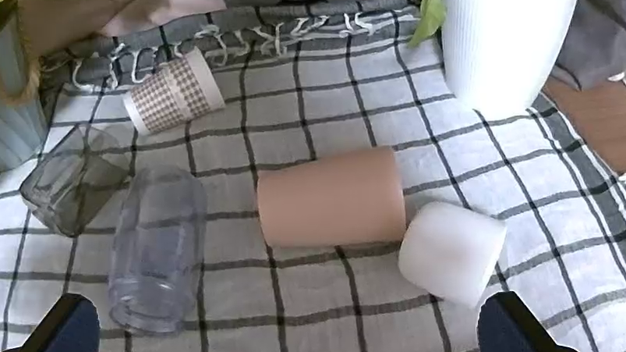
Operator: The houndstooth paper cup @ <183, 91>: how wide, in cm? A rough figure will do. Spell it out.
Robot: Six centimetres.
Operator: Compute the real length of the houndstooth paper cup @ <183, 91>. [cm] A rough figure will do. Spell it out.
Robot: Nine centimetres.
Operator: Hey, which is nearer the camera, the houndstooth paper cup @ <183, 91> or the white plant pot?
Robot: The white plant pot.
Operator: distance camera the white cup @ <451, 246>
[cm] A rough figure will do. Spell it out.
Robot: Thirty-one centimetres.
